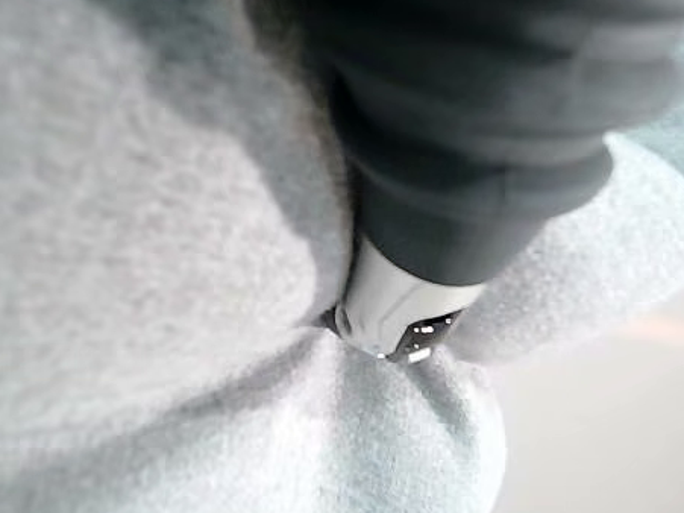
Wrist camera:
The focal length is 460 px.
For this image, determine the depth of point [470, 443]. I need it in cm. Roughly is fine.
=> ~12 cm
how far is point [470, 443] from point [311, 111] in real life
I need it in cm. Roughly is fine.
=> ~9 cm
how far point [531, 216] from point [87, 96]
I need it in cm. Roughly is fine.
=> ~6 cm
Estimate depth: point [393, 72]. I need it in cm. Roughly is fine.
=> ~6 cm
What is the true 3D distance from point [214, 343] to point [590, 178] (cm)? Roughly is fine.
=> ~7 cm
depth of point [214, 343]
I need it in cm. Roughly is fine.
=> ~8 cm
